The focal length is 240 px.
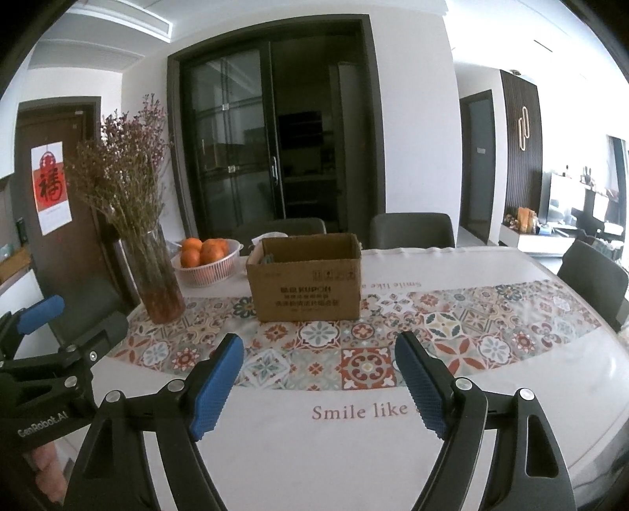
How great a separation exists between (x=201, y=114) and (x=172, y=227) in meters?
0.95

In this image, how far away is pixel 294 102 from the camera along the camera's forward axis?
1495mm

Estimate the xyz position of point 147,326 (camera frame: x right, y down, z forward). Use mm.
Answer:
(-470, 153, 534)

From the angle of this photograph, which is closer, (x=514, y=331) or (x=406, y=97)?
(x=514, y=331)

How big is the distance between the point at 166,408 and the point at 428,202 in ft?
5.88

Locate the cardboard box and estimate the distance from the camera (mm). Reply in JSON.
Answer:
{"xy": [306, 275], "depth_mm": 475}

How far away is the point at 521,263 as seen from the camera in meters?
0.68

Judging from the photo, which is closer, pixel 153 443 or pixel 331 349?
pixel 153 443

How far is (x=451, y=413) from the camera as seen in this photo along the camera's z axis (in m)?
0.06

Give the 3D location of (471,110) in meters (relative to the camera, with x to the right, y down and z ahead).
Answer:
(2.142, -2.246, 2.322)

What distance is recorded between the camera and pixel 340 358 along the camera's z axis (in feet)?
1.41

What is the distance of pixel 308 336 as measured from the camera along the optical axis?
490mm

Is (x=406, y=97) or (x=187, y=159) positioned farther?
(x=187, y=159)

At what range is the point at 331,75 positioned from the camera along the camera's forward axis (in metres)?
1.38

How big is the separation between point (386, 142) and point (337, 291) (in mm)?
1329

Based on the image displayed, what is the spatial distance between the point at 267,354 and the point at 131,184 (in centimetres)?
47.8

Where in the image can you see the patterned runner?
(393, 337)

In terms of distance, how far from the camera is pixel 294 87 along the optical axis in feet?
4.74

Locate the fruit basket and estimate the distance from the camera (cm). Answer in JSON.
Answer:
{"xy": [209, 268], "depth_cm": 69.3}

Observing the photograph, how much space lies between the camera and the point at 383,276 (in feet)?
2.28
